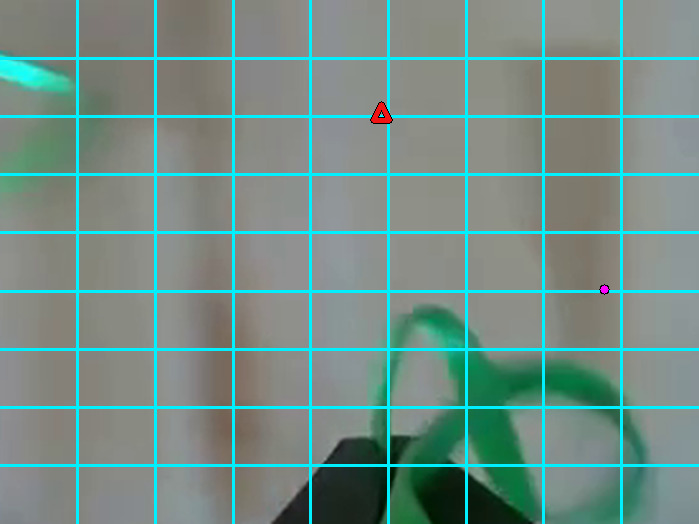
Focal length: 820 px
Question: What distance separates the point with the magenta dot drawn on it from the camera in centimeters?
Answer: about 23.1 centimetres

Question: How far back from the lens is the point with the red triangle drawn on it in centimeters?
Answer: about 22.9 centimetres

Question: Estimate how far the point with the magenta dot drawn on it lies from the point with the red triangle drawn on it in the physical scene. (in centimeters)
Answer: about 7.9 centimetres

